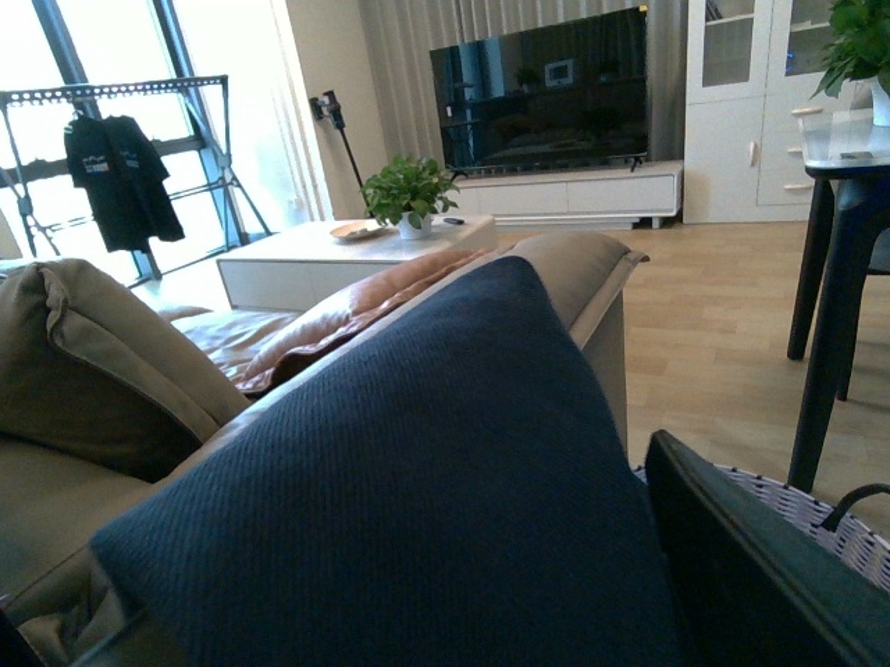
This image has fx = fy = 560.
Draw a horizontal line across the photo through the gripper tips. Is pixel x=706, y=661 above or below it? below
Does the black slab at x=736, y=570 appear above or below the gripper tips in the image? below
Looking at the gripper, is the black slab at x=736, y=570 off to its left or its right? right
